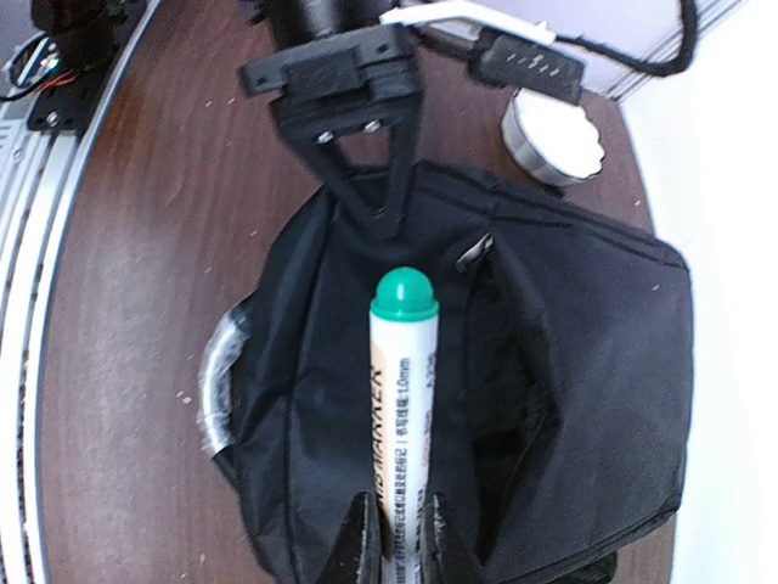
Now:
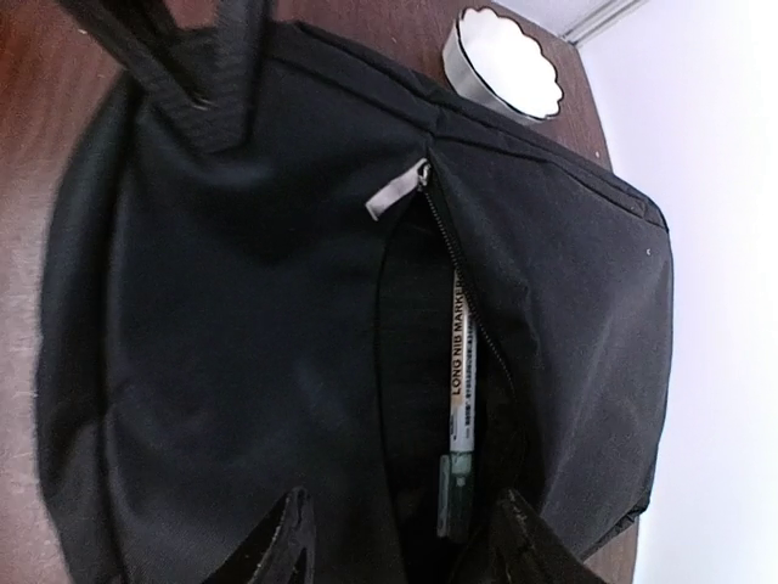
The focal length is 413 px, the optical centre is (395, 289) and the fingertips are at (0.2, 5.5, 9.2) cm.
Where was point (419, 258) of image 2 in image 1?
[492, 299]
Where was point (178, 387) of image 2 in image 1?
[342, 376]
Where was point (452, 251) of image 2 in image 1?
[502, 292]
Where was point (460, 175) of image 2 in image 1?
[508, 242]
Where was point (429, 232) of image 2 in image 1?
[493, 281]
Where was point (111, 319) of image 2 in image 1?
[304, 329]
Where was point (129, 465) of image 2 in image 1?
[305, 423]
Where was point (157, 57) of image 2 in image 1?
[350, 183]
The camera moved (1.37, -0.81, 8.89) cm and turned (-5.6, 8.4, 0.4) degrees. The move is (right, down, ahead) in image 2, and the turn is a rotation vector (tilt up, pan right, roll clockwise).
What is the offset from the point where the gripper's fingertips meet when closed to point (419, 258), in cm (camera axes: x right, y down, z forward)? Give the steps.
Match in image 1: (492, 299)
Lens distortion: too large to triangulate
Estimated depth ≈ 18.0 cm
Right of the camera = (x − centre x) × depth / focal length = (419 − 395) × 18.0 / 413 = 1.0 cm
Down from the camera = (y − centre y) × depth / focal length = (258 − 289) × 18.0 / 413 = -1.4 cm
Offset = (right, down, depth) − fingertips = (1.0, -1.4, 18.0) − (0.2, 5.5, 9.2) = (0.8, -6.9, 8.8) cm
Between the fingers? no
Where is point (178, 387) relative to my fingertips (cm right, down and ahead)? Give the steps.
Match in image 1: (342, 376)
Lens distortion: too large to triangulate
Estimated depth ≈ 13.1 cm
Right of the camera ≈ -7.8 cm
Down from the camera ≈ 3.5 cm
Offset = (right, down, depth) − fingertips = (-7.8, 3.5, 13.1) − (0.2, 5.5, 9.2) = (-8.0, -2.0, 3.9) cm
Between the fingers? no
